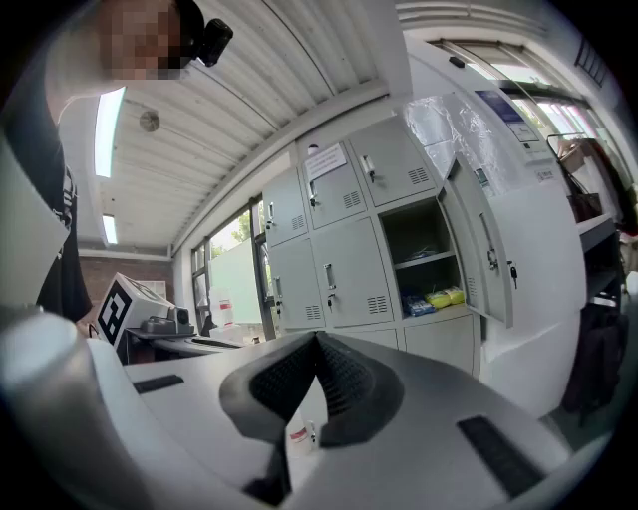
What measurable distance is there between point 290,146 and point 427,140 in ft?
4.753

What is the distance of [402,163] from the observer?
0.526 metres

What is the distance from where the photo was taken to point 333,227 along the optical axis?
653 millimetres

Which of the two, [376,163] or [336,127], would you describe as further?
[336,127]

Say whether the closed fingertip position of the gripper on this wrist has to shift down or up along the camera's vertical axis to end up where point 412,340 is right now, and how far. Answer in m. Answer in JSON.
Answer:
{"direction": "down", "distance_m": 0.257}

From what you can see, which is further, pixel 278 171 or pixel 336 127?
pixel 278 171

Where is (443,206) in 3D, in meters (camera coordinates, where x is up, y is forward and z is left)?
(0.185, 0.448, -0.459)

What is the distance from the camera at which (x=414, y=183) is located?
0.503 metres

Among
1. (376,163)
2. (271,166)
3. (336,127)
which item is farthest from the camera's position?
(271,166)

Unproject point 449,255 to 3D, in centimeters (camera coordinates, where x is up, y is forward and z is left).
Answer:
(0.5, 47.4, -50.2)

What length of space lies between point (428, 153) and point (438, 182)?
0.481ft

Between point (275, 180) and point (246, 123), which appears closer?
point (275, 180)

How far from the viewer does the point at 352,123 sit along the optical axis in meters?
1.141

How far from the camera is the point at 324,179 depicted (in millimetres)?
696

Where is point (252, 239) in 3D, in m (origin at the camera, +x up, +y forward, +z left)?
(0.235, 1.954, 0.902)

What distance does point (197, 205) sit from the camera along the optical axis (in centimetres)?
219.8

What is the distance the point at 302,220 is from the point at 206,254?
2.953 meters

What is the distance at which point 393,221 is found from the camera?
26.69 inches

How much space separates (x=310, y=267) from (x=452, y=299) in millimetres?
613

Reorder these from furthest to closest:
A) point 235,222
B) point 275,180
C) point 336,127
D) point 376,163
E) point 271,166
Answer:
point 235,222, point 271,166, point 336,127, point 275,180, point 376,163

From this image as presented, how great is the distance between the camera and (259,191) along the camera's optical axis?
2018 millimetres

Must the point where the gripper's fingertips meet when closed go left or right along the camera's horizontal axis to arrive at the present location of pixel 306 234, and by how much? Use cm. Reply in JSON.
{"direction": "left", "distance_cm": 5.1}

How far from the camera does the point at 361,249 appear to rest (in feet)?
1.926

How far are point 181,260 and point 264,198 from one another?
3.323 m

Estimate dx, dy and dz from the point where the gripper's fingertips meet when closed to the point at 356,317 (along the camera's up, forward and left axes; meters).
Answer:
(-0.191, 0.465, -0.158)

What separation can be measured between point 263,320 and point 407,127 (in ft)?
6.966

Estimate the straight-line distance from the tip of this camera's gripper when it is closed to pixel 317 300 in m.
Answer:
0.570
